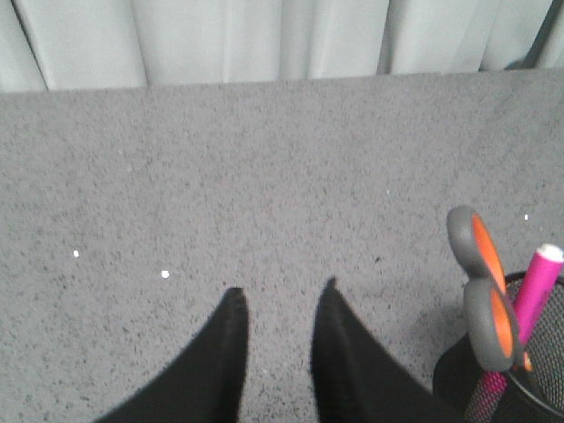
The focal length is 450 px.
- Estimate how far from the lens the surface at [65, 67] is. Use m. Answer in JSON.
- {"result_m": 0.467}
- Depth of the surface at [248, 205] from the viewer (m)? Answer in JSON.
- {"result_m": 0.415}
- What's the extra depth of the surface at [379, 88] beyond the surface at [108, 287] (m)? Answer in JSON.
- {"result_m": 0.213}
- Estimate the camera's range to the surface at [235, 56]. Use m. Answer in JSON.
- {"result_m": 0.510}
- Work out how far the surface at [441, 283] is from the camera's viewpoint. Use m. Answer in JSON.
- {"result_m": 0.382}
